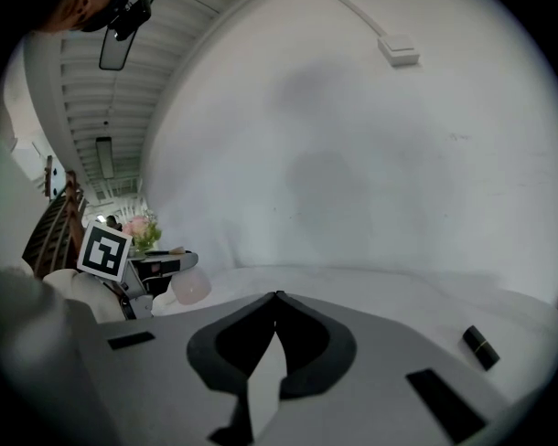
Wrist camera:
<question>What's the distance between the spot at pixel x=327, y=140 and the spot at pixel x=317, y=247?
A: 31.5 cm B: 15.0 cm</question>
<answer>A: 31.5 cm</answer>
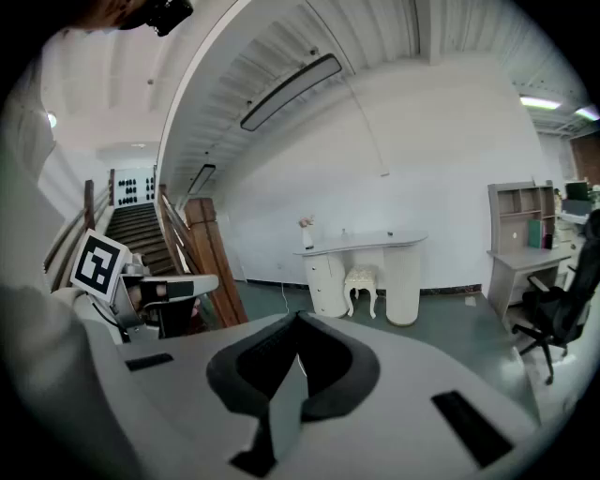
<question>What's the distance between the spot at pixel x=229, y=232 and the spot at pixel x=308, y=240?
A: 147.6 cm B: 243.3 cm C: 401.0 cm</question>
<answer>B: 243.3 cm</answer>
